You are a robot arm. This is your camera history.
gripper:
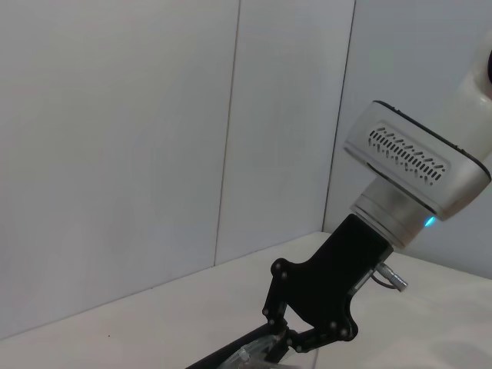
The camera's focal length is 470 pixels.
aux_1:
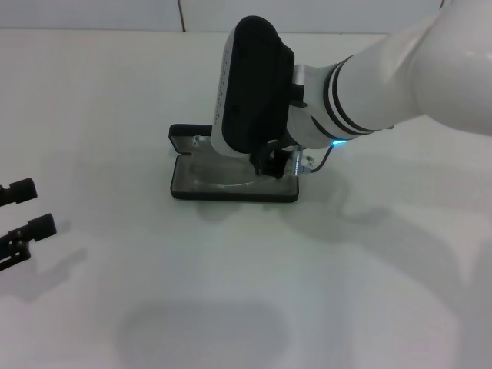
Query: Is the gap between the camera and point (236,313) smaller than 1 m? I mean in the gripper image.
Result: Yes
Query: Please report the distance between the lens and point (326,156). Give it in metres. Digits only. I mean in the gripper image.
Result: 1.013
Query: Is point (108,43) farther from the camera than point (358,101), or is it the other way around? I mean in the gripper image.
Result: point (358,101)
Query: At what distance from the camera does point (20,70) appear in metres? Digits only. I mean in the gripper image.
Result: 0.470
